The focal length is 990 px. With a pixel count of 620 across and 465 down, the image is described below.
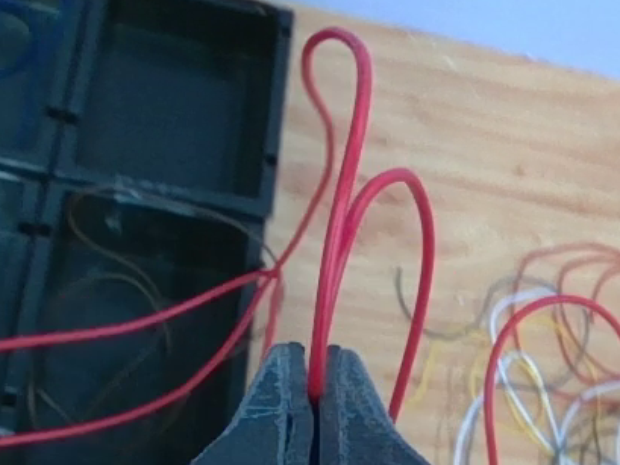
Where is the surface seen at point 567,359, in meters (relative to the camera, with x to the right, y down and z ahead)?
(0.175, 0.086, 0.664)

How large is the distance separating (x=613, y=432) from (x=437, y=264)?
0.163 metres

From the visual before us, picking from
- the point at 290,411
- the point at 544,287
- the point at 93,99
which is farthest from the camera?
the point at 544,287

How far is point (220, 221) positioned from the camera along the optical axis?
536 millimetres

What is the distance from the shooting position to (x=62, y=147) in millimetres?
521

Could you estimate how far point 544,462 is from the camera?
633 millimetres

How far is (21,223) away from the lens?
51.0 centimetres

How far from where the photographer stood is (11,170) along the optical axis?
0.513 metres

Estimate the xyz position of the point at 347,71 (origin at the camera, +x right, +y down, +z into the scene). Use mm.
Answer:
(27, -113, 695)

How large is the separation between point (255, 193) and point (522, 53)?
28.9 centimetres

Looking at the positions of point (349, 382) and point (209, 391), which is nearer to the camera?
point (349, 382)

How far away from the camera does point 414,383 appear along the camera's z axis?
0.625 metres

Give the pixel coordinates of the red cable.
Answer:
(343, 209)

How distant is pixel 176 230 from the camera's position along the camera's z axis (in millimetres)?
557

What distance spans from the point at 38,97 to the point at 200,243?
5.82 inches

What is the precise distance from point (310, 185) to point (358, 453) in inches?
21.94

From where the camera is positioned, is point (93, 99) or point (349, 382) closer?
point (349, 382)

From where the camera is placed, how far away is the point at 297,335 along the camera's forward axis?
614 mm
